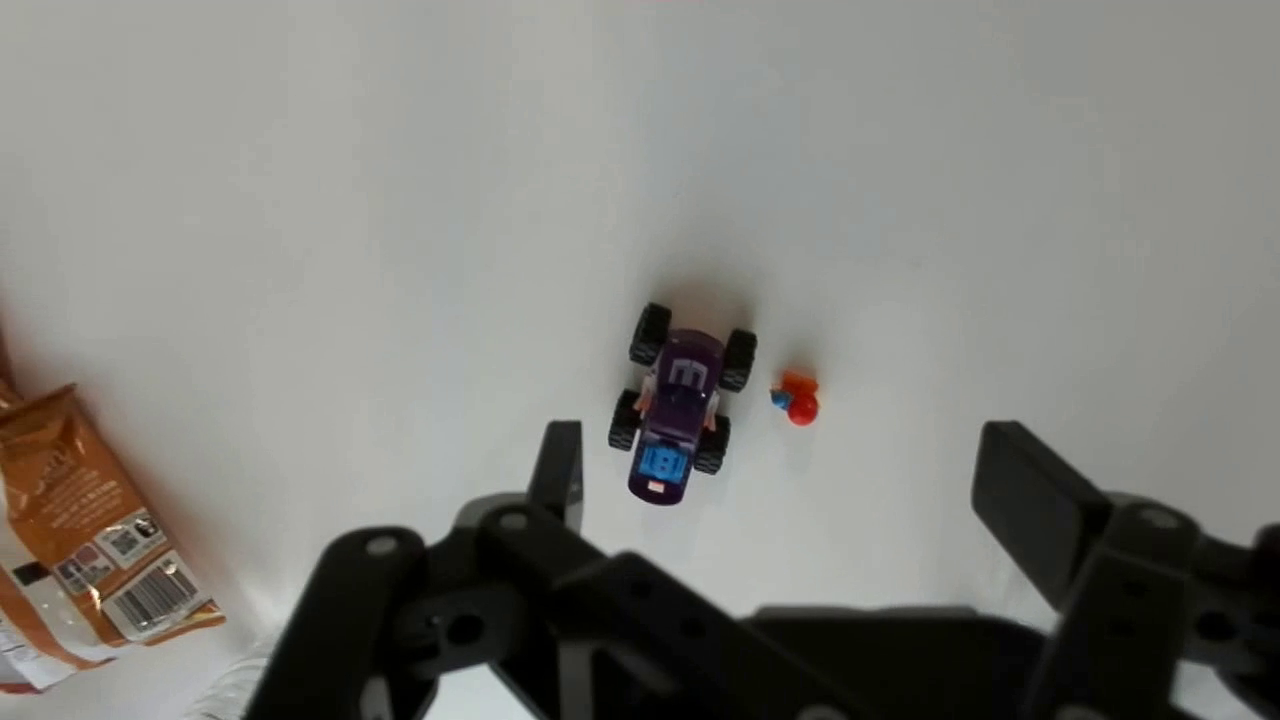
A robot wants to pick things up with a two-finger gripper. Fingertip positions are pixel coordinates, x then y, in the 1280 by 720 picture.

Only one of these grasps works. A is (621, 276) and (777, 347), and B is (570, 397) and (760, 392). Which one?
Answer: B

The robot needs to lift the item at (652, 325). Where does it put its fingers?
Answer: [[599, 378], [725, 415]]

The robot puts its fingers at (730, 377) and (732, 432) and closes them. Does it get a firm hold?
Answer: No

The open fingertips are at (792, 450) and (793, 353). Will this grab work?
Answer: Yes

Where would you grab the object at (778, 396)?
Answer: [[791, 437], [795, 366]]

